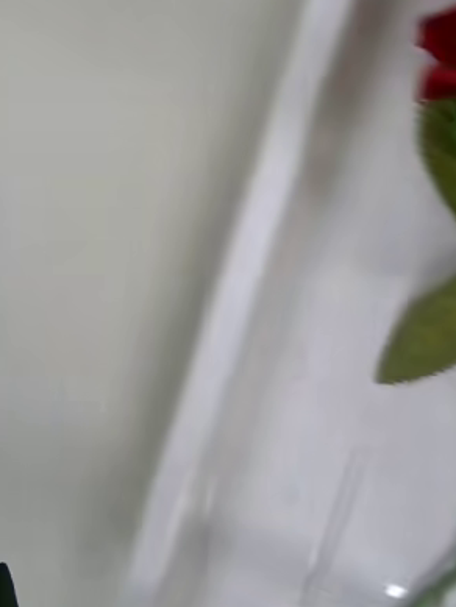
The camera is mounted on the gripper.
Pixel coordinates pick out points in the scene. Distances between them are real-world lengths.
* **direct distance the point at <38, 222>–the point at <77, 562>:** 0.15 m
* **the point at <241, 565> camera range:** 0.26 m
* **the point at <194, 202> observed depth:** 0.25 m
